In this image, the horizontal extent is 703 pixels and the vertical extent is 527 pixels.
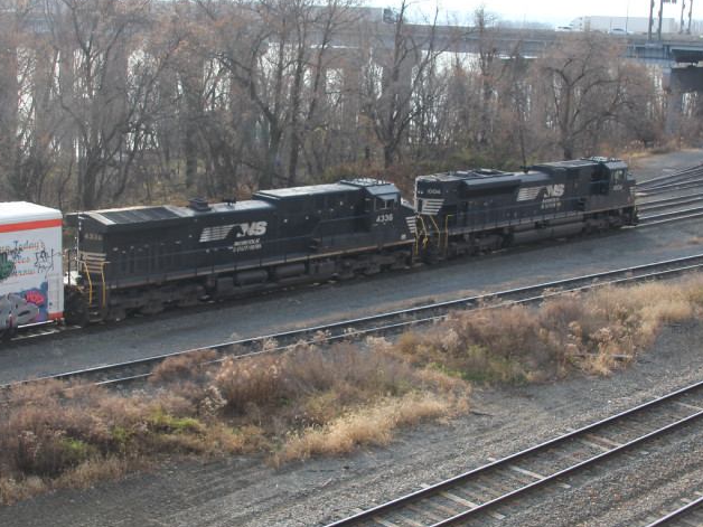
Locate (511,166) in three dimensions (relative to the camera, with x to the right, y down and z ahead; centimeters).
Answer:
(1021, -626, 5269)

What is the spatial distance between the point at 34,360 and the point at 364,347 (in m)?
7.65

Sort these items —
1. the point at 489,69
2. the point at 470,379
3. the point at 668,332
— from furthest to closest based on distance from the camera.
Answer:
the point at 489,69
the point at 668,332
the point at 470,379

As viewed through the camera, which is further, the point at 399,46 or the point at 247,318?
the point at 399,46

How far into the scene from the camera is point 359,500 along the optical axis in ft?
39.9

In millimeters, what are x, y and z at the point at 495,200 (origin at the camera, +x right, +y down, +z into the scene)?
(5411, -2374, 30996)

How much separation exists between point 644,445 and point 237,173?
113ft

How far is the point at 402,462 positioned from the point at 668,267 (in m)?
19.3

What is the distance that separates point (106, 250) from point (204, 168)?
26363mm

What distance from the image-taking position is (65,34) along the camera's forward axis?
38.1 metres

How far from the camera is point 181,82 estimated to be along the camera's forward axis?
3976cm

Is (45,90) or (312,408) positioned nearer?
(312,408)

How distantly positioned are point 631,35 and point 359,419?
234 feet

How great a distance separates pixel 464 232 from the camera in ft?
98.9

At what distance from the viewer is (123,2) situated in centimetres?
3867

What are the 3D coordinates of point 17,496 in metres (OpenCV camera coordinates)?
(-4.92, 3.42, 11.99)

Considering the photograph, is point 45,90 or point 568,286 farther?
point 45,90

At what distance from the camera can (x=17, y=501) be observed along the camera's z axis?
11938mm

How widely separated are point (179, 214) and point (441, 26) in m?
37.8

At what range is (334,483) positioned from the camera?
1279 cm

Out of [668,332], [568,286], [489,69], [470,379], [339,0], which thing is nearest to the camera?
[470,379]

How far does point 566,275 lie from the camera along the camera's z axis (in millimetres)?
28359

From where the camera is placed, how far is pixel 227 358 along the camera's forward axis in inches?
663
